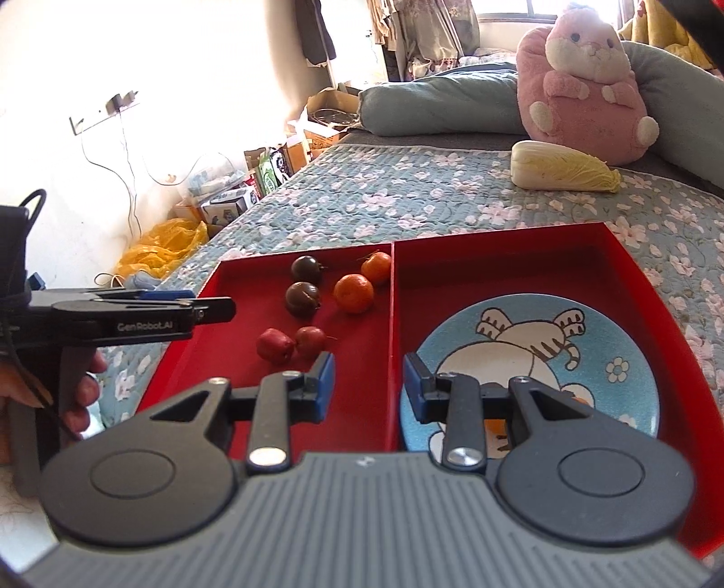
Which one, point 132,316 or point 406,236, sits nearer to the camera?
point 132,316

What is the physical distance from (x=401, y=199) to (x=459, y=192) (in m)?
0.10

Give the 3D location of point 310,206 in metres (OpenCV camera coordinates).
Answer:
(-0.101, -0.128, 0.585)

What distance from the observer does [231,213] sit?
119.4 centimetres

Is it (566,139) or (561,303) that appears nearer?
(561,303)

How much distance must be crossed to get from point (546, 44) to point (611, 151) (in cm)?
25.8

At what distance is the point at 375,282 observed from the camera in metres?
0.37

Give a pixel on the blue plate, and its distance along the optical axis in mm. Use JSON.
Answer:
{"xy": [630, 347], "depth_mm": 210}

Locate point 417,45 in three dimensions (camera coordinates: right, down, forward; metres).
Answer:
(0.356, -1.646, 1.954)

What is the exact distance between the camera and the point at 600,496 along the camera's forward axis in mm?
38

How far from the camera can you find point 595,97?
1.557ft

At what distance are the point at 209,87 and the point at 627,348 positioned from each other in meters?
1.81

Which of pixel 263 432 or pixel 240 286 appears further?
pixel 240 286

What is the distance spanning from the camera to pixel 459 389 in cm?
8.7

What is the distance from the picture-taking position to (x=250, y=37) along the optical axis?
1484 millimetres

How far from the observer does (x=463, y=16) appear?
1715 mm

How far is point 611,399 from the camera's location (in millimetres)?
204

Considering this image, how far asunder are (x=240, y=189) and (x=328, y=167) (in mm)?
685
